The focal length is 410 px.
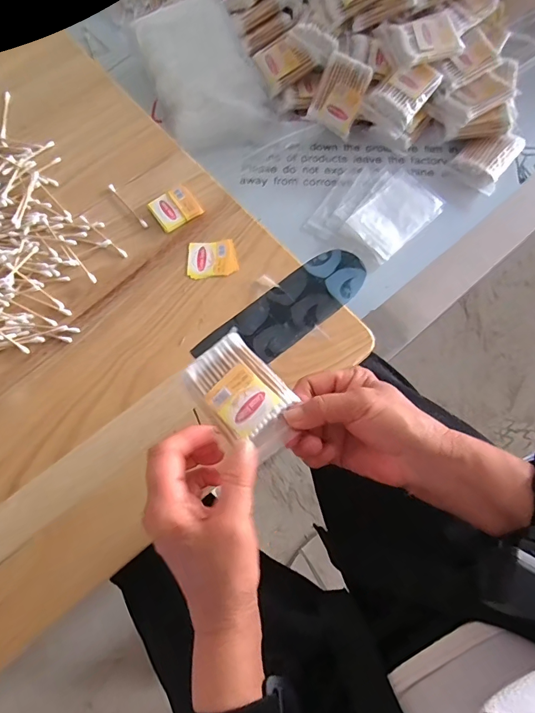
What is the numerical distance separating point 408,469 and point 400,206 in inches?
13.61

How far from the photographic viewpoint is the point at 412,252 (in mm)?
491

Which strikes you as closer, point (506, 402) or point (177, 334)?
point (177, 334)

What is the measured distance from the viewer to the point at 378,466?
0.294 m

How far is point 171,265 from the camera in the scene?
42.8 centimetres

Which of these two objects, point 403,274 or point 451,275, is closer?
point 403,274

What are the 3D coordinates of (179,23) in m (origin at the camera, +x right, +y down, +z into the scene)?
(-0.110, -0.416, 0.514)

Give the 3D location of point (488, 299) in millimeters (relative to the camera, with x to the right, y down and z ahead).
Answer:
(518, -135, 987)

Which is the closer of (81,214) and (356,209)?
(81,214)

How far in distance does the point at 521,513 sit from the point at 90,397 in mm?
352

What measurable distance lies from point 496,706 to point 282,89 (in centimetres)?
62.3

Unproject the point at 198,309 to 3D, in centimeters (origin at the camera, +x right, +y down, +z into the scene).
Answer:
(-6.9, -4.7, 41.1)

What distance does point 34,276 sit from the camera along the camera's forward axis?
41.3cm

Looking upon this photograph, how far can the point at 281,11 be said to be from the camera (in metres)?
0.536

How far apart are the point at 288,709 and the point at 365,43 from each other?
65.5cm

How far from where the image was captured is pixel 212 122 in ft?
1.701

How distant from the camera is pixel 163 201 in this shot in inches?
17.42

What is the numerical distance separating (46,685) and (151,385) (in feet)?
2.312

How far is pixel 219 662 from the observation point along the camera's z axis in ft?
0.757

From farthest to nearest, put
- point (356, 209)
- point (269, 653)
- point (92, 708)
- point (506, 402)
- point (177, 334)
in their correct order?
point (506, 402) > point (92, 708) > point (356, 209) > point (177, 334) > point (269, 653)

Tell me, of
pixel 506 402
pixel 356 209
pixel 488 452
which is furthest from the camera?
pixel 506 402

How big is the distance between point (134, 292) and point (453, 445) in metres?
0.320

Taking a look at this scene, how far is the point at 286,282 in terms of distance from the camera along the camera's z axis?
420 mm
